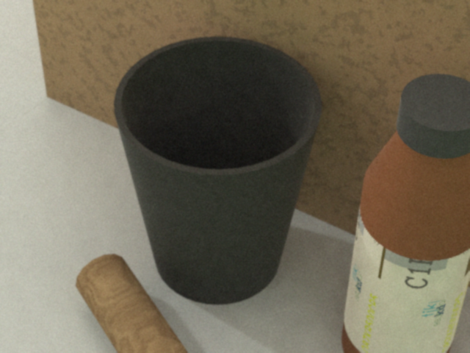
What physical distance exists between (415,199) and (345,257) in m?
0.13

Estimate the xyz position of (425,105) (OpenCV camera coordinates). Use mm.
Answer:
(66, -24, 367)

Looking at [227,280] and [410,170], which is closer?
[410,170]

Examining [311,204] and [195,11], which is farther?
[311,204]

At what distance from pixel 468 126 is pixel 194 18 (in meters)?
0.16

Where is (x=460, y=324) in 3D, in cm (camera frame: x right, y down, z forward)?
(10.1, 6.6, 47.7)

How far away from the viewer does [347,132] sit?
47.2cm

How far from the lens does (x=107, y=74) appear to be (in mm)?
540

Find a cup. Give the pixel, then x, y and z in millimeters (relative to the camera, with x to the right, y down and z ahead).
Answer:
(217, 127), at (-8, -23, 490)

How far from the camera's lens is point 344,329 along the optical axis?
1.510 ft

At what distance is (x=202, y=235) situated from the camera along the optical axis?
43.9 centimetres

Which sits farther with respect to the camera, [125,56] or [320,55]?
[125,56]

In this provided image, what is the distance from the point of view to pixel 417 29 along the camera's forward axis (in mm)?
416

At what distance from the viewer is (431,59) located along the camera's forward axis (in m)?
0.42

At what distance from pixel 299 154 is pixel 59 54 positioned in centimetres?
18.4

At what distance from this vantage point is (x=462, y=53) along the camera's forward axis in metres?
0.41

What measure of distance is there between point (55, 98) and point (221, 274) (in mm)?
170

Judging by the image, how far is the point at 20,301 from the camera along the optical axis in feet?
1.58
